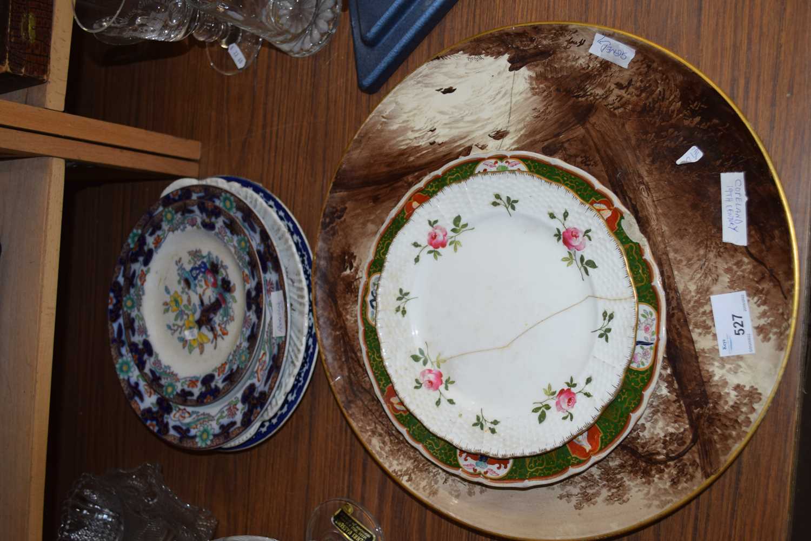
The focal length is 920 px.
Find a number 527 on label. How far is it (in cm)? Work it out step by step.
Location: (732, 323)
Edges: (728, 292), (738, 354)
Apparent size = √((738 − 728)² + (354 − 292)²) = 63 px
Physical size ≈ 4.3 cm
Distance = focal length × physical size / apparent size = 920 × 4.3 / 63 = 62.8 cm
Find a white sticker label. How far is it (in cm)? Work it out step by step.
Location: (733, 208)
Edges: (731, 173), (735, 243)
Apparent size = √((735 − 731)² + (243 − 173)²) = 70 px
Physical size ≈ 4.9 cm
Distance = focal length × physical size / apparent size = 920 × 4.9 / 70 = 64.4 cm
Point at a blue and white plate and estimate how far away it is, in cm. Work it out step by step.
Location: (310, 340)
Edges: (280, 201), (285, 420)
Apparent size = √((285 − 280)² + (420 − 201)²) = 219 px
Physical size ≈ 19.7 cm
Distance = focal length × physical size / apparent size = 920 × 19.7 / 219 = 82.8 cm
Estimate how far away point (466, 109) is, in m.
0.73
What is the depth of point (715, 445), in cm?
63.7
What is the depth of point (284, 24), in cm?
83.6
